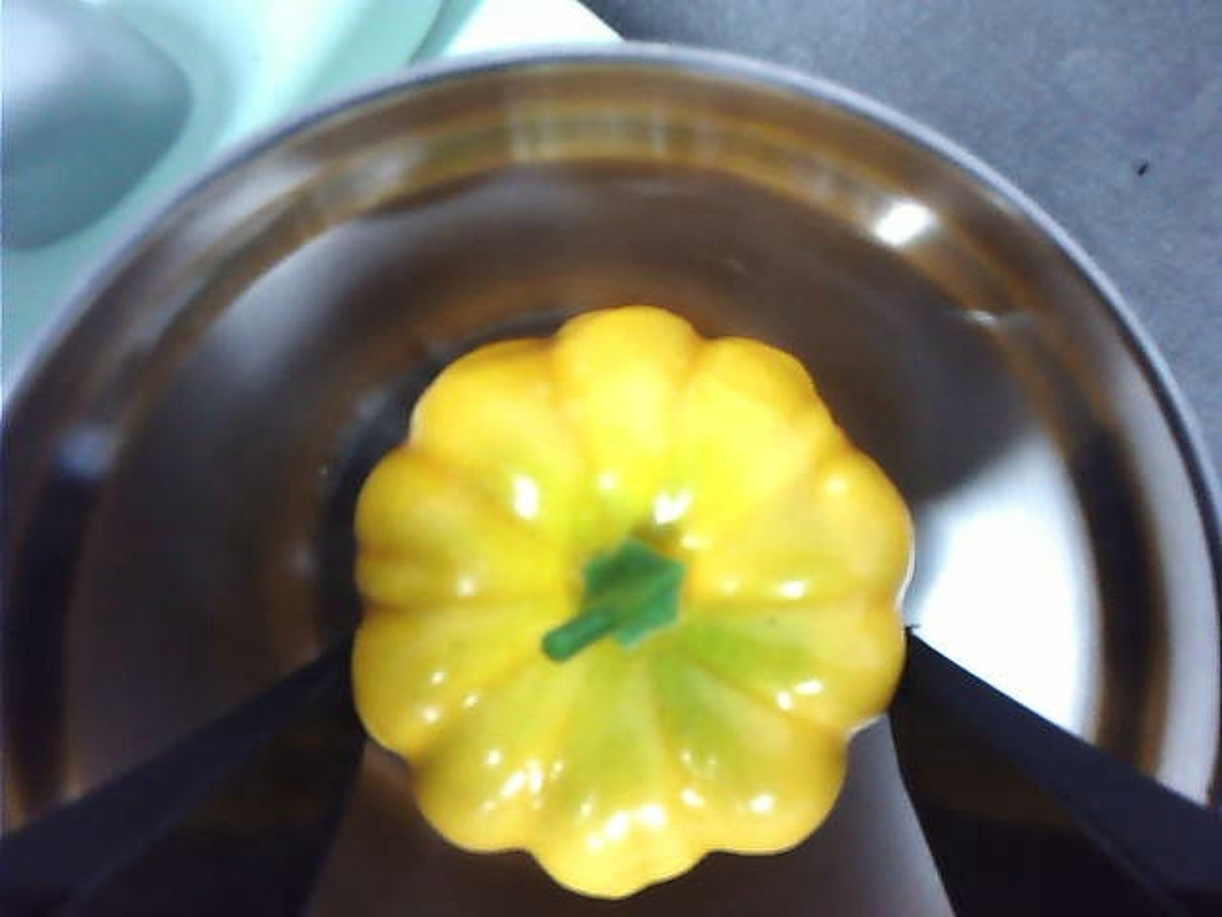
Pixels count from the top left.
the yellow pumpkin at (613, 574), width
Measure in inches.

2.5 inches

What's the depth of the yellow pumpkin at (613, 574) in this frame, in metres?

0.095 metres

